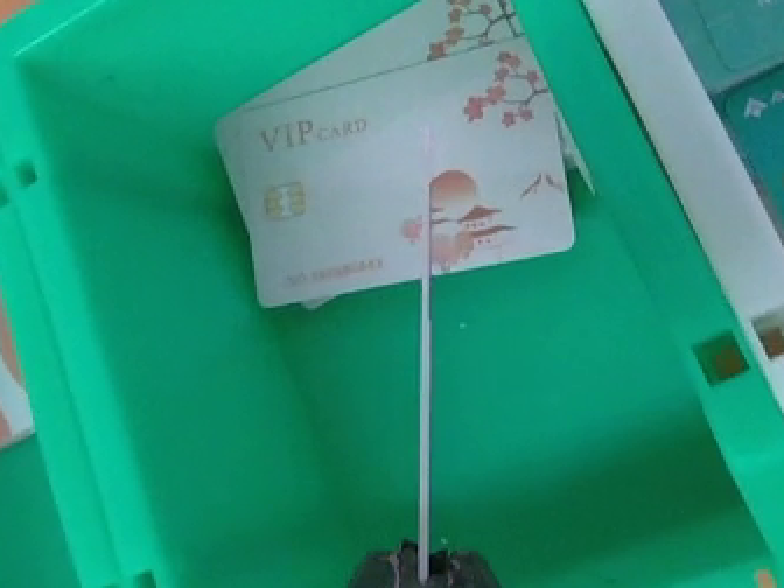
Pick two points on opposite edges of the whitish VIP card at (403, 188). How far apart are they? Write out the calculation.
Physical span ≈ 5.2 cm
Endpoints: (381, 76), (420, 271)
Apparent span = √((420 - 381)² + (271 - 76)²) = 199 px
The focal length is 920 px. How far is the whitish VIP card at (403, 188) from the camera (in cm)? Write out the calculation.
Depth = focal length × physical span / apparent span = 920 × 5.2 / 199 = 24.0 cm
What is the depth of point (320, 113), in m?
0.24
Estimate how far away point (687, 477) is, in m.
0.21
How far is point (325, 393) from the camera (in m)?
0.25
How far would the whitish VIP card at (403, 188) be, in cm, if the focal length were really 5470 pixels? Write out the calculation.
Depth = focal length × physical span / apparent span = 5470 × 5.2 / 199 = 142.9 cm
